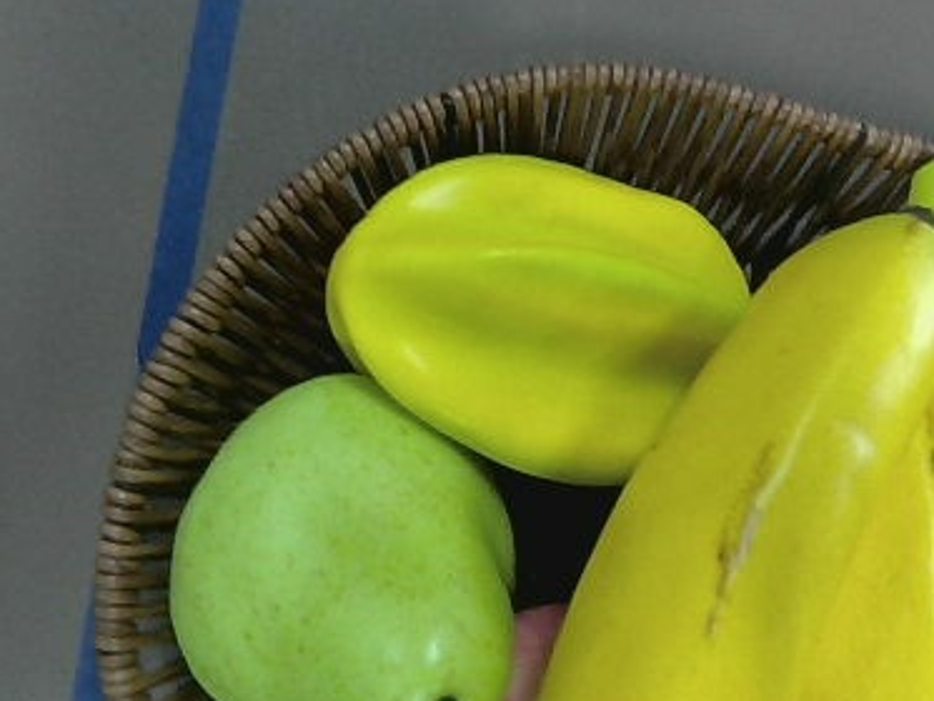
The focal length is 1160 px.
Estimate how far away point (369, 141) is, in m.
0.26
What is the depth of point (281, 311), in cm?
26.7
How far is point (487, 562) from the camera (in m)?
0.23
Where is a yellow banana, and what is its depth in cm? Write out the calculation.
Location: (709, 584)
Edge pixels: (603, 533), (824, 612)
Span in pixels = sqrt((824 - 603)^2 + (612 - 533)^2) = 235 px
True span: about 4.1 cm
Distance = focal length * true span / span in pixels = 1160 * 4.1 / 235 = 20.2 cm
